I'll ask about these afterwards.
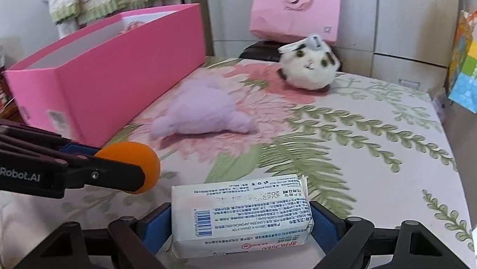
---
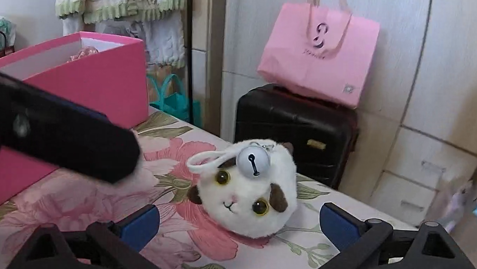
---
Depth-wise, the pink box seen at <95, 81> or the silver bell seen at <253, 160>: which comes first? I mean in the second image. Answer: The silver bell is closer.
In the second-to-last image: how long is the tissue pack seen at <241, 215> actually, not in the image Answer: Roughly 7.0 cm.
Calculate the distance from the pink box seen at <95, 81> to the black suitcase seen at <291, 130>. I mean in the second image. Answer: Straight line: 55.0 cm.
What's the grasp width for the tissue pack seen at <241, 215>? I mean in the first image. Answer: About 3.7 cm.
